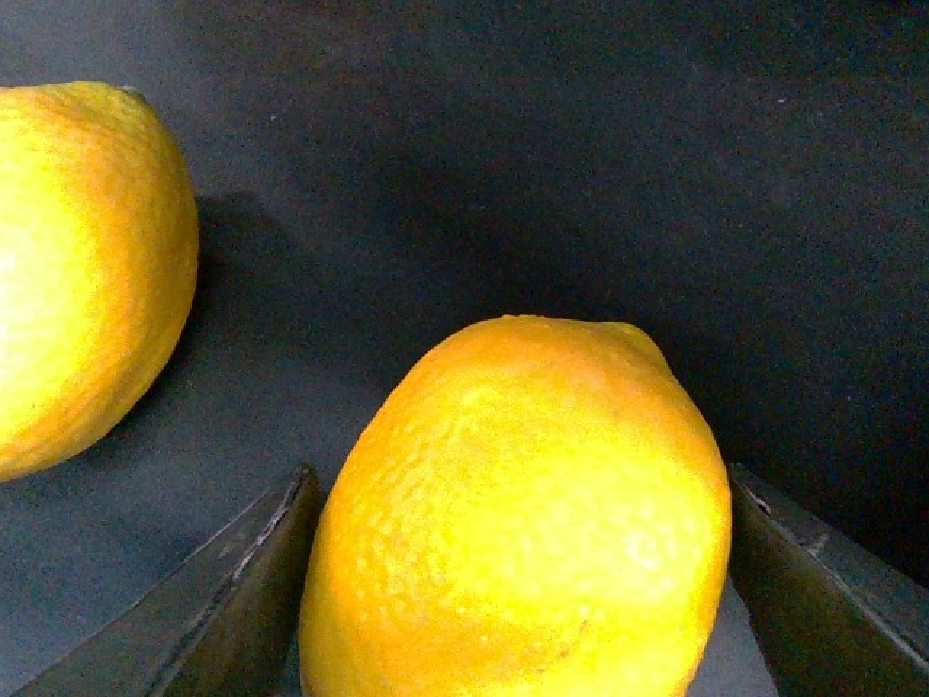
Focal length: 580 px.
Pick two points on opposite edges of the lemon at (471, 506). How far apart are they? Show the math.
True span ≈ 5.8 cm
Opposite edges: (325, 506), (730, 506)
Apparent span = 730 - 325 = 405 px
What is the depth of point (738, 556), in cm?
9.0
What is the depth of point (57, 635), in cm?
12.0
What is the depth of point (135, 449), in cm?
12.9
